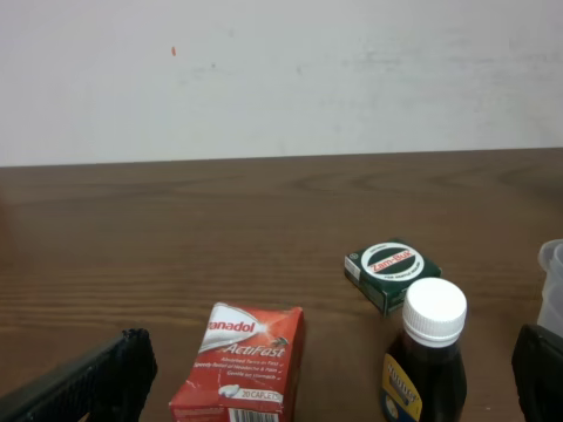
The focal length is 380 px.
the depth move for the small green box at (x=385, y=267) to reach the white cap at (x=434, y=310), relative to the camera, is closer
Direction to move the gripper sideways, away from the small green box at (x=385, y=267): left.
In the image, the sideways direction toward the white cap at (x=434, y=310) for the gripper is right.
